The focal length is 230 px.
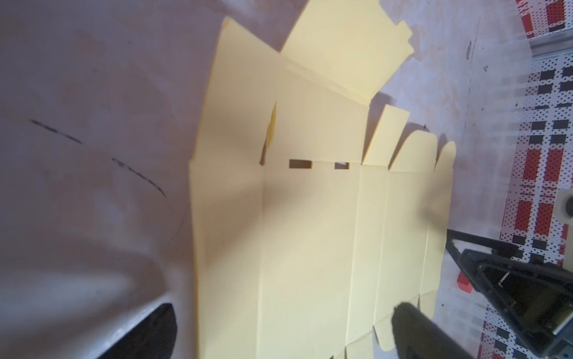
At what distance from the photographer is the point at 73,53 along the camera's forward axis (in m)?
0.080

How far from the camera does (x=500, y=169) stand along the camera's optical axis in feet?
1.526

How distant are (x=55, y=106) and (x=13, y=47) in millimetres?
17

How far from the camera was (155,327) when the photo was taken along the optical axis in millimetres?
80

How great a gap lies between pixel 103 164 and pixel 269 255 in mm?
84

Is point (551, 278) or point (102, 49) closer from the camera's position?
point (102, 49)

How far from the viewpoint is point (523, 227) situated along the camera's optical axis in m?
0.553

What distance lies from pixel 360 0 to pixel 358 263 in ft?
0.521

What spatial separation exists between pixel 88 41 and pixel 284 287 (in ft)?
0.439

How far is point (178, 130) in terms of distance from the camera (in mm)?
102

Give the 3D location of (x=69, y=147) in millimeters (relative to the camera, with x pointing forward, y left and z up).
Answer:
(81, 77, 10)

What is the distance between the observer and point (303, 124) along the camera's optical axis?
0.126 metres

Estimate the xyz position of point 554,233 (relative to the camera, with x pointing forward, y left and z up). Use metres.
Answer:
(0.514, -0.599, -0.114)

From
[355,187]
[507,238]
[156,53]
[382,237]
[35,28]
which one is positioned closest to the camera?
[35,28]

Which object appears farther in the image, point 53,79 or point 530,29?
point 530,29

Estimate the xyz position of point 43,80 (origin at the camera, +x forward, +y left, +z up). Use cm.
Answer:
(7.6, 8.0, 3.0)

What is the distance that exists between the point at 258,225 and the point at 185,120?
0.194 ft

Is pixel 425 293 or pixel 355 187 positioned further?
pixel 425 293

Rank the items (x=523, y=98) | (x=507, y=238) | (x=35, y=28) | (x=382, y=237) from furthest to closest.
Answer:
1. (x=507, y=238)
2. (x=523, y=98)
3. (x=382, y=237)
4. (x=35, y=28)

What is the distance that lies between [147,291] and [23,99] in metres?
0.078

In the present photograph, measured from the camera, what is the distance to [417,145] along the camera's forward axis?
0.732ft

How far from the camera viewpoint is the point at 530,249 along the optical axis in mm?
540

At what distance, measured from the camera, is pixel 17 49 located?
2.84 inches
